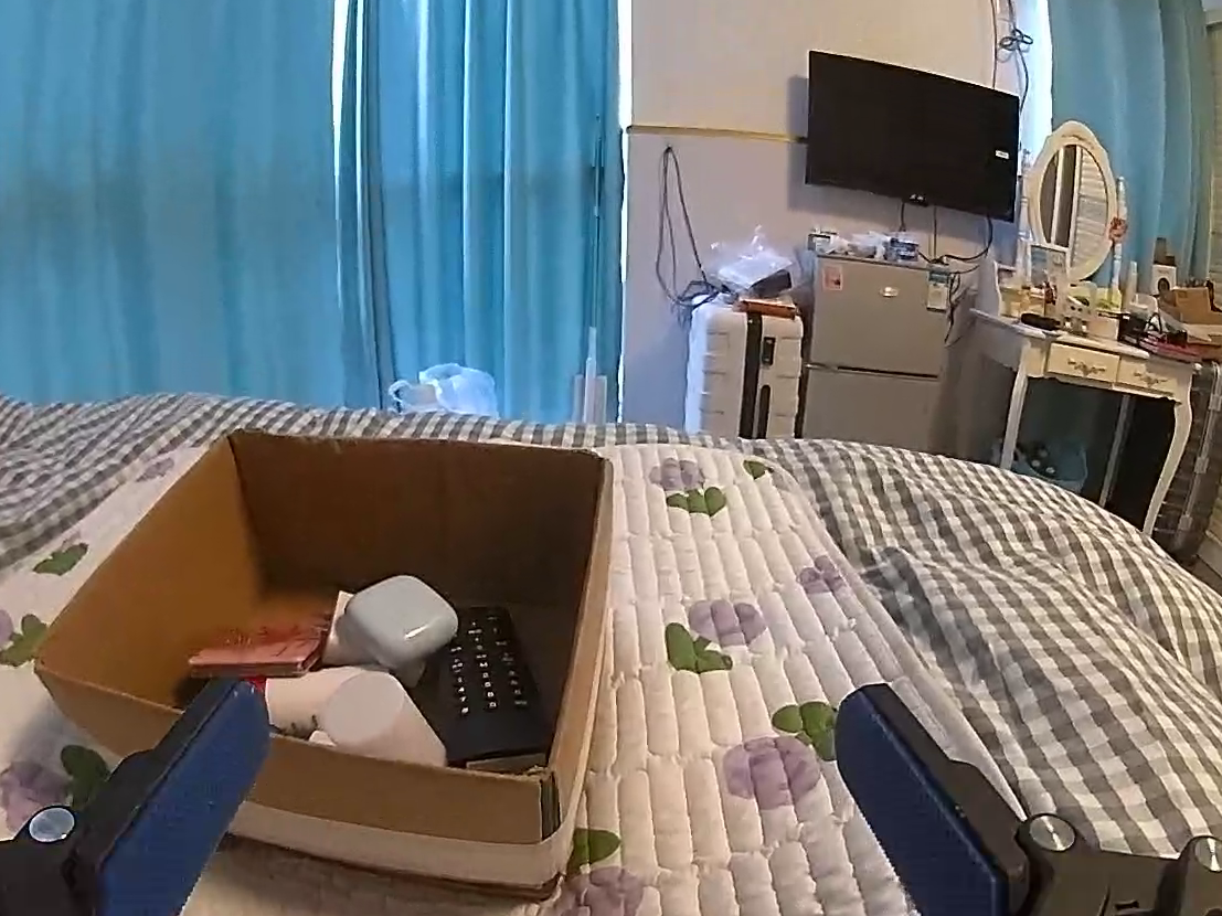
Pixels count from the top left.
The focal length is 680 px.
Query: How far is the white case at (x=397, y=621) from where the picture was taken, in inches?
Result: around 12.5 in
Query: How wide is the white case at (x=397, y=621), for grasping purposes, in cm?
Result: around 5.8 cm
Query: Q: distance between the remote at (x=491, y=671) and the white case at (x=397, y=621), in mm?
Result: around 54 mm
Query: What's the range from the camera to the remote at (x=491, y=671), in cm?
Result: around 29.8 cm
